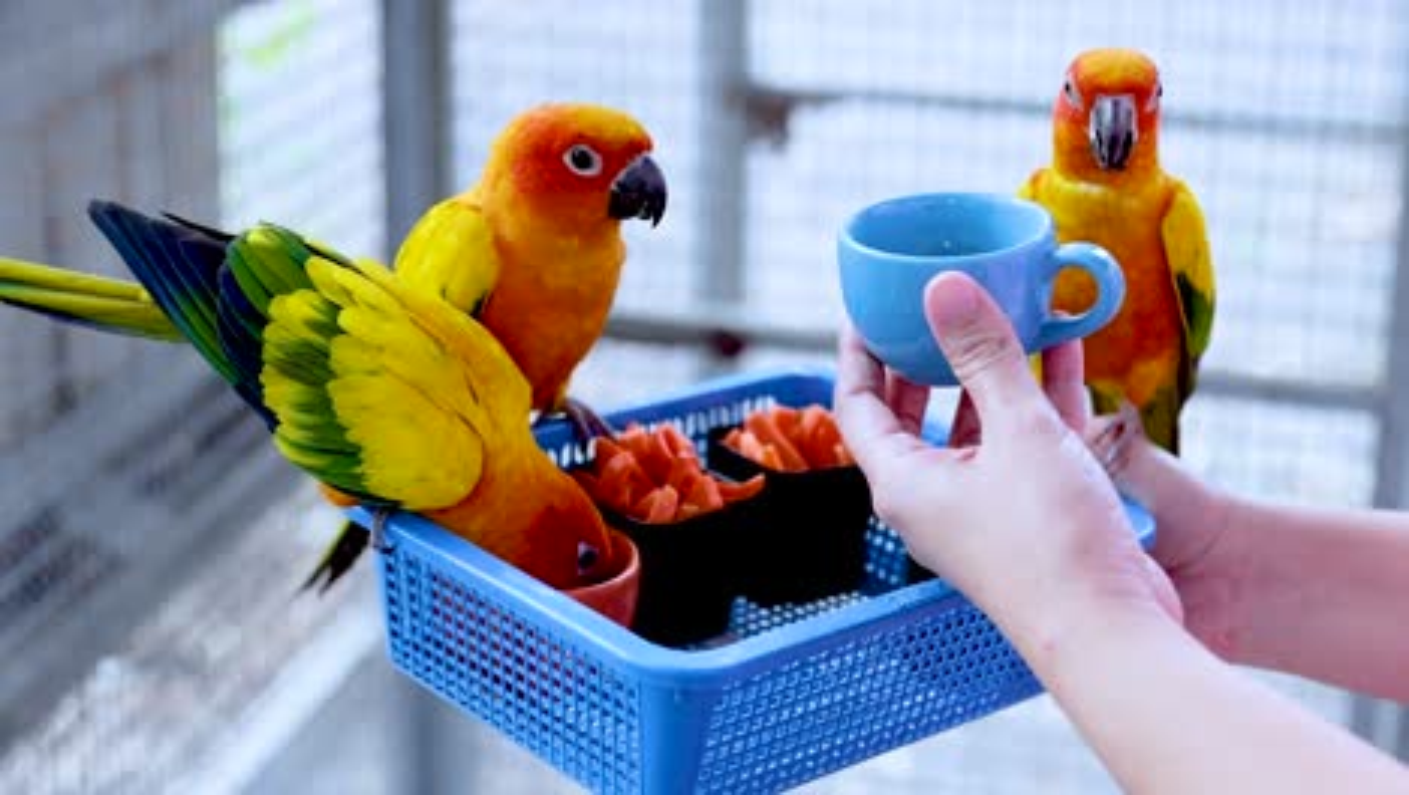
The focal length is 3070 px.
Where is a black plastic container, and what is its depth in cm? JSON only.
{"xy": [799, 528], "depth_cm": 110.5}
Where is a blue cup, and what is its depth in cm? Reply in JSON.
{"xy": [973, 251], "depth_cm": 103.5}
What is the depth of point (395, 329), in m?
1.022
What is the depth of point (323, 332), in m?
1.010
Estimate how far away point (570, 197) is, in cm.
111.0
